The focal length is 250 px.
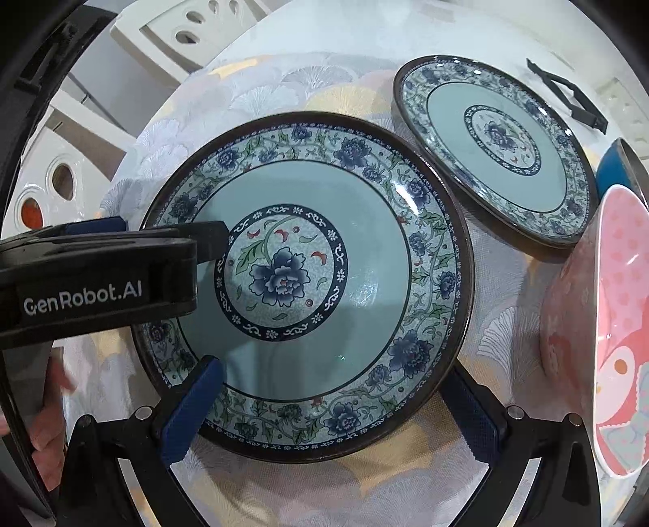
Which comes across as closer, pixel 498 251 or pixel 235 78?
pixel 498 251

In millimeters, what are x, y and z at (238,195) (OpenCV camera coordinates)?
(-42, -44, 114)

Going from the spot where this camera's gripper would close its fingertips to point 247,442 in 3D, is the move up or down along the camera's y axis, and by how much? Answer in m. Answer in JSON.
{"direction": "down", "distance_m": 0.033}

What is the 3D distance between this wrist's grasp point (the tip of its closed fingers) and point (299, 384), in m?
0.033

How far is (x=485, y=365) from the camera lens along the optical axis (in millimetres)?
90

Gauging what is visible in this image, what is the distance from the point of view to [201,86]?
0.146 m

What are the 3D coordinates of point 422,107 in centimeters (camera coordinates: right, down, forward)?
(5.6, -10.3, 11.2)

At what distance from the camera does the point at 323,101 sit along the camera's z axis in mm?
125

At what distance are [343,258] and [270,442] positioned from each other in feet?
0.279

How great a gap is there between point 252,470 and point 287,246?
110 mm

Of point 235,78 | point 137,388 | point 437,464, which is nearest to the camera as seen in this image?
point 437,464

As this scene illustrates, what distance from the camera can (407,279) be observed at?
3.93 inches

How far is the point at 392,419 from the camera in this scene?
84 mm

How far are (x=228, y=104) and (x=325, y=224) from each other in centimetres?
12.6

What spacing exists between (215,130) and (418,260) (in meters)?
0.147

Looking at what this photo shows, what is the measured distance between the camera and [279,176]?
113mm

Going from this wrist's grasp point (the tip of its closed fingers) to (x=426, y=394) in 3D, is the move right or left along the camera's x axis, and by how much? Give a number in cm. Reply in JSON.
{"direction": "right", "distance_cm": 3.7}

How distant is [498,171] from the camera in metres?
0.101

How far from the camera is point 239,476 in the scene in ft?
0.309

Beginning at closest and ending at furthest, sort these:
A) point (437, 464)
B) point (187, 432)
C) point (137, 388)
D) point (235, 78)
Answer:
point (187, 432), point (437, 464), point (137, 388), point (235, 78)

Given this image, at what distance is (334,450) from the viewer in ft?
0.277

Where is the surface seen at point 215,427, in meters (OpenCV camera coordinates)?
(-0.050, 0.065, 0.093)

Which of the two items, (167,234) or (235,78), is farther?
(235,78)

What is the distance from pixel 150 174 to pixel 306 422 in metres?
0.180

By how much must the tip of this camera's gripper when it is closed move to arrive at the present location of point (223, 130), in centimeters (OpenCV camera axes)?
(-6.6, -13.5, 0.1)

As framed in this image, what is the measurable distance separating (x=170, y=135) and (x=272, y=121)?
0.315 ft

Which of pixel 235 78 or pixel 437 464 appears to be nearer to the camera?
pixel 437 464
